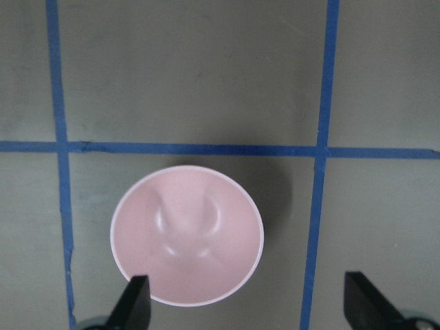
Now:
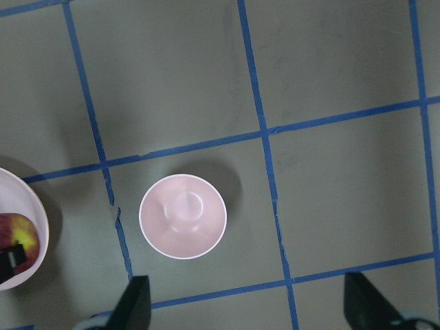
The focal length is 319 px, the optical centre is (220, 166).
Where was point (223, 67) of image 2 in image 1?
[3, 23]
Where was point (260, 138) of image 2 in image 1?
[54, 154]
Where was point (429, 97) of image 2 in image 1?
[331, 147]
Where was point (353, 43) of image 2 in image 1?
[227, 34]
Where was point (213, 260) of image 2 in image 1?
out of view
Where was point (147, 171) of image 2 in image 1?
out of view
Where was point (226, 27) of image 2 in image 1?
out of view
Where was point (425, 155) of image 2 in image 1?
[309, 231]
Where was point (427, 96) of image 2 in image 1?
[328, 145]
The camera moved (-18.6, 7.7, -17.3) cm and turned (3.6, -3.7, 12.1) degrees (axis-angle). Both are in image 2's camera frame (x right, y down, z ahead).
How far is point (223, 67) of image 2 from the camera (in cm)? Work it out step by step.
Match in image 1: (3, 23)
Lens distortion: small
Without the rotation = (3, 23) rotated by (-3.6, 3.7, -12.1) degrees = (15, 95)
Shift in x = 15 - 223 = -208 px
Pixels from centre = 15 - 220 = -205 px
Depth = (focal length * move right - pixels from centre * move ahead) / shift = (319 * (-18.6) - (-205) * (-17.3)) / (-208) = (-5933.4 - 3546.5) / (-208) = -9479.9 / (-208) = 45.6 cm
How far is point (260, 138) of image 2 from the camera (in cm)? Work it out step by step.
Match in image 1: (54, 154)
Lens distortion: small
Without the rotation = (54, 154) rotated by (-3.6, 3.7, -12.1) degrees = (82, 206)
Shift in x = 82 - 260 = -178 px
Pixels from centre = 82 - 220 = -138 px
Depth = (focal length * move right - pixels from centre * move ahead) / shift = (319 * (-18.6) - (-138) * (-17.3)) / (-178) = (-5933.4 - 2387.4) / (-178) = -8320.8 / (-178) = 46.7 cm
